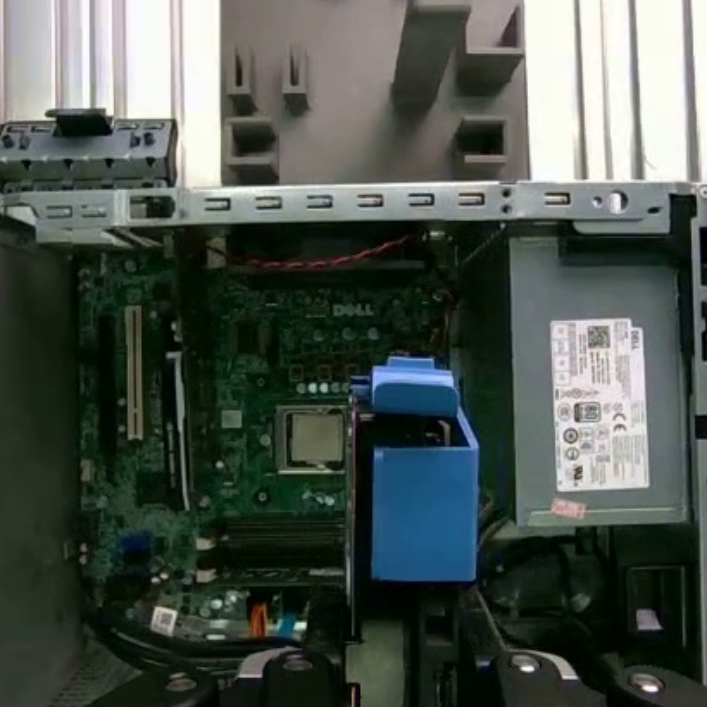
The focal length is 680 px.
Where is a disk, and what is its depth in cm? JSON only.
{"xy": [421, 494], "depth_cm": 12.8}
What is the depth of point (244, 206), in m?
0.293
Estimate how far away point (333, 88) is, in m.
0.462
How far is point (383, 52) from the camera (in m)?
0.464
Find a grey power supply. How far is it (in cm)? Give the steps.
Pixel: (597, 381)
Edge pixels: (596, 259), (603, 522)
Size in the image = sqrt((603 - 596)^2 + (522 - 259)^2) = 263 px
True size: about 12.0 cm
Distance = focal length * true size / size in the image = 680 * 12.0 / 263 = 31.0 cm
